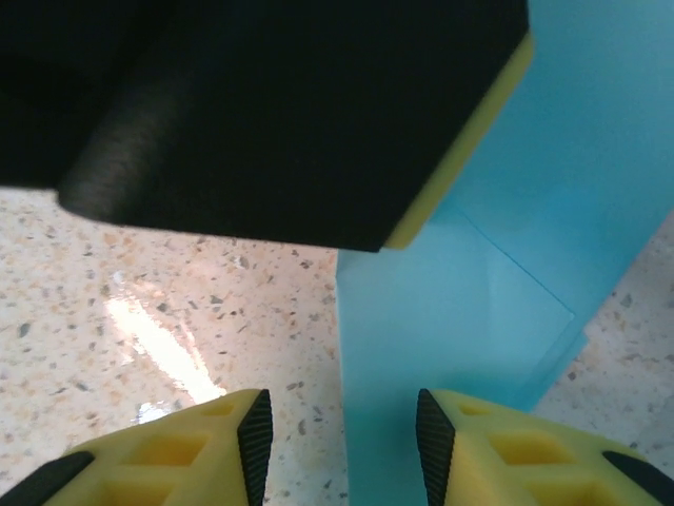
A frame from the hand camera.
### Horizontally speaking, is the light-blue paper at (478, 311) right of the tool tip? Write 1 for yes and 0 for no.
1

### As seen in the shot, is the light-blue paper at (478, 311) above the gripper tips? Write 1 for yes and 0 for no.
1.

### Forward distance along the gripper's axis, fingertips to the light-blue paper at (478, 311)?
0.030 meters.

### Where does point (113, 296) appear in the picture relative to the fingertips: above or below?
Above.

